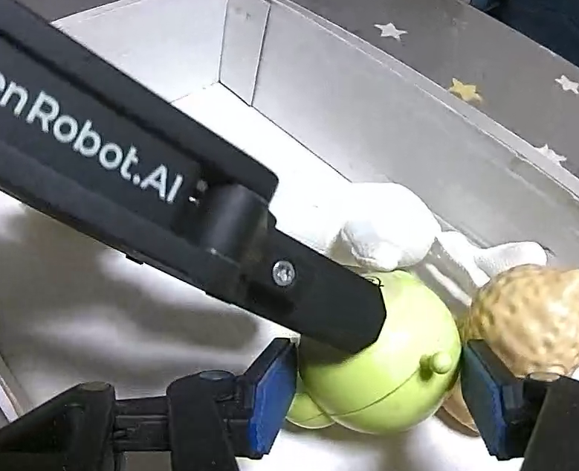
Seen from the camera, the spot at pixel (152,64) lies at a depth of 269 mm.
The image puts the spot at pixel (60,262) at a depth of 221 mm.
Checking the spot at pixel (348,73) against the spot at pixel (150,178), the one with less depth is the spot at pixel (150,178).
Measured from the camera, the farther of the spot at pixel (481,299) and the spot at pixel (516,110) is the spot at pixel (516,110).
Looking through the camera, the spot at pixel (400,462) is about 183 mm away.
